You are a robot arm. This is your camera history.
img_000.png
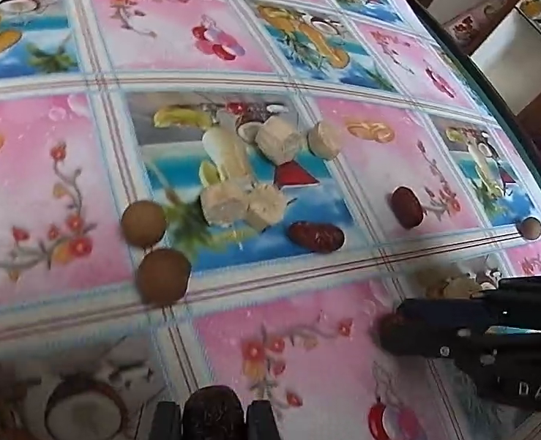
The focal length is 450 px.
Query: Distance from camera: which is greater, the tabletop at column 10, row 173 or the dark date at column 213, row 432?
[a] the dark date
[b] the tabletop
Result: b
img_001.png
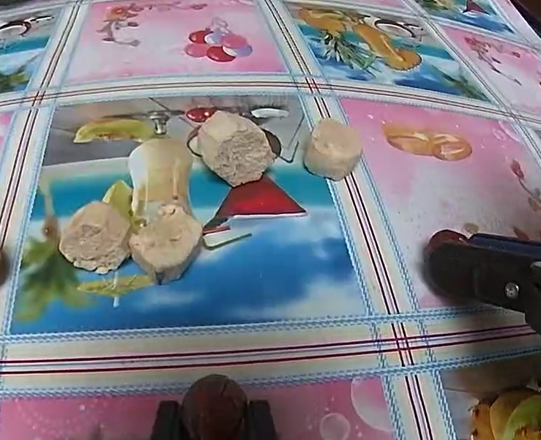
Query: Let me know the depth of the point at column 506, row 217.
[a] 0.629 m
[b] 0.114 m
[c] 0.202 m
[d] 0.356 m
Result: c
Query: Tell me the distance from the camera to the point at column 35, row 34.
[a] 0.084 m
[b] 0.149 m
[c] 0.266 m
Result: c
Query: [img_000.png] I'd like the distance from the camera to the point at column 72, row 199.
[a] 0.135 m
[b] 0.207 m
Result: b
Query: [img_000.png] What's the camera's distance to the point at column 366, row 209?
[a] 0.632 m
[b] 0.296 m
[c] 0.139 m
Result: b
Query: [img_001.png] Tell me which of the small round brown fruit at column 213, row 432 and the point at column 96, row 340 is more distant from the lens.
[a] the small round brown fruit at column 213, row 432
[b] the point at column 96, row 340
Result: b
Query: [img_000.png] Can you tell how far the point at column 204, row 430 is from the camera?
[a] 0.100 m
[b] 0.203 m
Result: a
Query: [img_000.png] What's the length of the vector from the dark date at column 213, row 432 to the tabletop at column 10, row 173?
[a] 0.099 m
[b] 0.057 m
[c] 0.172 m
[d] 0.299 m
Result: c
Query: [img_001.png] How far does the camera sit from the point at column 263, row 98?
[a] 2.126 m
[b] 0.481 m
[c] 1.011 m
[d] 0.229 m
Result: d
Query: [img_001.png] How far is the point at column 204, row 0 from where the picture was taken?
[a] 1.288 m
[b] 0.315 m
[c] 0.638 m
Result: b
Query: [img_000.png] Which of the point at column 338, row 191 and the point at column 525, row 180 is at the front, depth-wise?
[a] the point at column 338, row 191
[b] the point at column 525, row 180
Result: a
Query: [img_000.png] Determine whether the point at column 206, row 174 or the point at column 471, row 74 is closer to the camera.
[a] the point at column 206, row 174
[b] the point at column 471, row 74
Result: a
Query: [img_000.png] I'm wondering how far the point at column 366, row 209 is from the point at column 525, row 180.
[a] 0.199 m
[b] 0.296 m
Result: b
